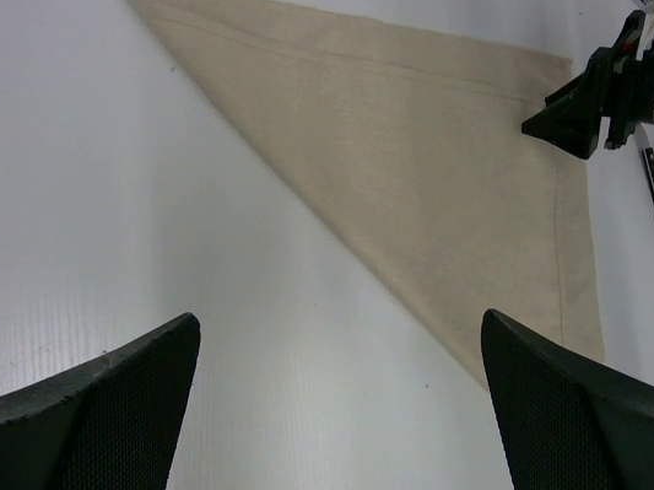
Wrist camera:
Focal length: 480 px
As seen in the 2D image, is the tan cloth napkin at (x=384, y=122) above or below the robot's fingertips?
Above.
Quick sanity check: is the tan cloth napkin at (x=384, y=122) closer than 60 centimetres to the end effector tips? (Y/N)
Y.
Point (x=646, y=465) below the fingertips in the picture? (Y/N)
Y.
